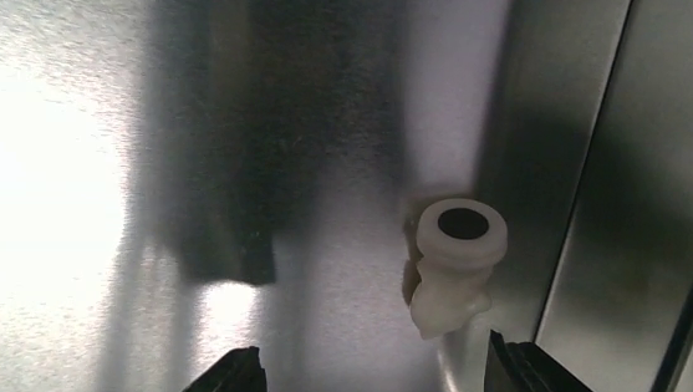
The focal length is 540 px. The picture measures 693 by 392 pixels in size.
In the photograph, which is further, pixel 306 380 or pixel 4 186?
pixel 306 380

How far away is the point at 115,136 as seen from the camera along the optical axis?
0.337ft

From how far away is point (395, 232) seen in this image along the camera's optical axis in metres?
0.12

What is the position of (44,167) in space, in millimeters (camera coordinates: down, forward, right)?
(-5, 103, -57)

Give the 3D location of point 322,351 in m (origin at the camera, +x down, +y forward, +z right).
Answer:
(0.037, 0.127, -0.005)

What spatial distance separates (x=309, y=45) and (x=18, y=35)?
0.164 ft

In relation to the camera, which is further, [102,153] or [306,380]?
[306,380]

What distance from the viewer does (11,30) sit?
9.4 cm

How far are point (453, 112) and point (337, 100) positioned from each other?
24 mm

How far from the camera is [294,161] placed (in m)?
0.11

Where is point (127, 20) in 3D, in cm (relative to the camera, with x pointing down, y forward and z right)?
(-3.1, 9.5, -3.8)

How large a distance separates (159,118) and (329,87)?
33 millimetres

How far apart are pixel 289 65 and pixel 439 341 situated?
0.07m

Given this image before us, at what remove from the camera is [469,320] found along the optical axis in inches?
5.11

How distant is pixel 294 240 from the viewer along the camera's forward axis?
0.12 meters

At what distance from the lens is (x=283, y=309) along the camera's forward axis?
0.12 m

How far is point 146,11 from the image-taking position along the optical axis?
95 mm

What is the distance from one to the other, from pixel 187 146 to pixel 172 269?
27mm

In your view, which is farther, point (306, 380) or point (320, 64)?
point (306, 380)

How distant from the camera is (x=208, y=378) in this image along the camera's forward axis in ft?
0.26

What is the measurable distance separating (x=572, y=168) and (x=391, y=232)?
0.143 ft
